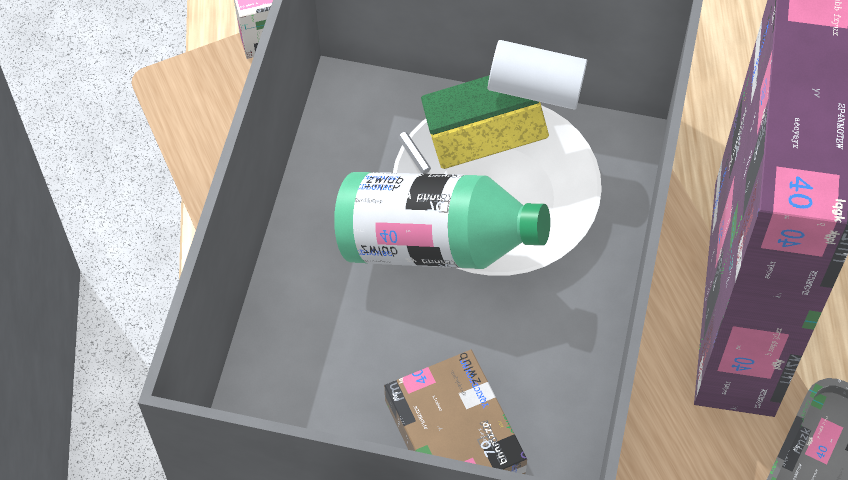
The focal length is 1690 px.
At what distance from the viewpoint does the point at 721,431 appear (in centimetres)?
123.0

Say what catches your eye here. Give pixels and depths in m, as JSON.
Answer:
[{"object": "bottle", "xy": [433, 220], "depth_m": 1.202}, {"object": "sponge", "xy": [480, 122], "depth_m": 1.268}]

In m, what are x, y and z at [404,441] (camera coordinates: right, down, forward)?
(-0.014, 0.146, 1.223)

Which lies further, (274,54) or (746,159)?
(274,54)

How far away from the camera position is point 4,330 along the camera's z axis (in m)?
1.811

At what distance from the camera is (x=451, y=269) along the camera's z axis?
1.293m

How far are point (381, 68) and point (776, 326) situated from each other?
42.8cm

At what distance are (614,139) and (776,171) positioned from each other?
0.352 meters

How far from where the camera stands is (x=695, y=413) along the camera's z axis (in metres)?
1.237

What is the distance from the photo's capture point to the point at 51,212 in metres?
2.085

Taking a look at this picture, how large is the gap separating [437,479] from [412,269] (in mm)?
269

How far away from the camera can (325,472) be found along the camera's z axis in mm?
1091

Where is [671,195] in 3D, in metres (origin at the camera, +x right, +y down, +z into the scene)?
(0.194, -0.035, 1.327)

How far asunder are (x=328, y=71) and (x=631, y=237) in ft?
0.934

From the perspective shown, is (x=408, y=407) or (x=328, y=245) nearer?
(x=408, y=407)

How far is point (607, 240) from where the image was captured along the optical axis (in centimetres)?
130.4

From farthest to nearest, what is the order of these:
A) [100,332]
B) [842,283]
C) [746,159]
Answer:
[100,332] > [842,283] > [746,159]

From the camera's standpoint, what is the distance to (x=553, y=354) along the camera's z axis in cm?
125.8
